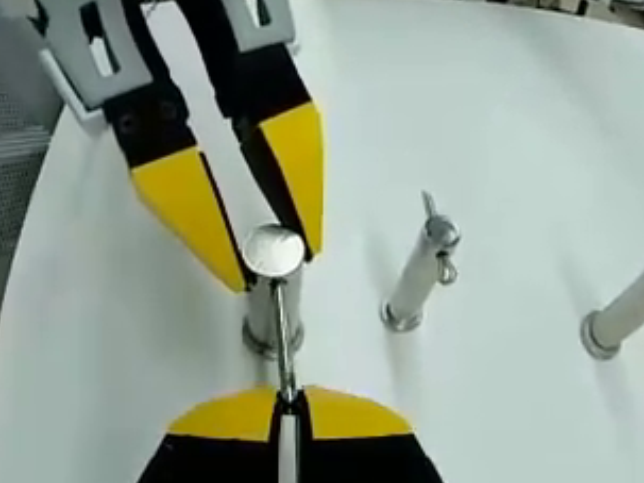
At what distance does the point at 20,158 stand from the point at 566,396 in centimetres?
34.9

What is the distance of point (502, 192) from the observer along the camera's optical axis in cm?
25.3

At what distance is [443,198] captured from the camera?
0.246m

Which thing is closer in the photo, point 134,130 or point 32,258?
point 134,130

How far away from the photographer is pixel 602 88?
348mm

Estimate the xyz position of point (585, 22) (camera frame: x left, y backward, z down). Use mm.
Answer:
(-335, -439, -253)

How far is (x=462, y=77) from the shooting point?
0.324 metres

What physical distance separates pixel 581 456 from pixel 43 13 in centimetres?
27.0

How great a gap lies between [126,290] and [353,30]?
0.921 ft

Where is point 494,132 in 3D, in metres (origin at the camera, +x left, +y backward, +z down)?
(-0.119, -0.286, -0.070)

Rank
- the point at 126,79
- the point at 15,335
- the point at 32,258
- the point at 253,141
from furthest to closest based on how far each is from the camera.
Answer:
1. the point at 32,258
2. the point at 15,335
3. the point at 253,141
4. the point at 126,79

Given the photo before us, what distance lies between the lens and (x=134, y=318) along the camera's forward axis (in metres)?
0.187

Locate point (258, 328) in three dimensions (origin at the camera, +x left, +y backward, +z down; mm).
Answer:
(24, -175, 35)

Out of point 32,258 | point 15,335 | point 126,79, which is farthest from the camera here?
point 32,258

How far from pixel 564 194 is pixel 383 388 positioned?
0.173 meters

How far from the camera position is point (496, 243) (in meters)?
0.230

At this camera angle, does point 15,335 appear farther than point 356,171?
No

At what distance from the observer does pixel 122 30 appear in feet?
0.372

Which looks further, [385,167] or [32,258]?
[385,167]

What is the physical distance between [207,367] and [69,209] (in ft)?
0.395

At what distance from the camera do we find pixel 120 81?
11.4 centimetres

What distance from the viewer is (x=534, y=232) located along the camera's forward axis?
0.777ft

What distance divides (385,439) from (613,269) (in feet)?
0.689
